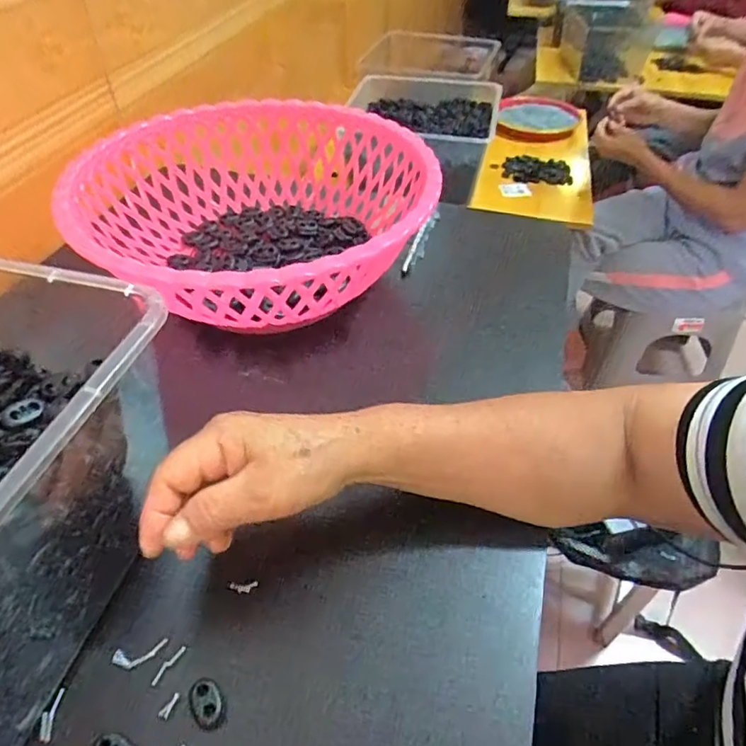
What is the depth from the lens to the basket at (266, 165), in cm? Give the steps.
Edges: (50, 204), (438, 204)
Physical span across the line of sight ≈ 34.4 cm
Span in the image = 438 - 50 = 388 px
Focal length ≈ 550 px
Depth = focal length * physical span / span in the image = 550 * 34.4 / 388 = 48.8 cm
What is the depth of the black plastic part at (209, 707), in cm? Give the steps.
Edges: (206, 678), (206, 730)
Physical span across the line of sight ≈ 2.6 cm
Span in the image = 730 - 678 = 52 px
Depth = focal length * physical span / span in the image = 550 * 2.6 / 52 = 27.5 cm
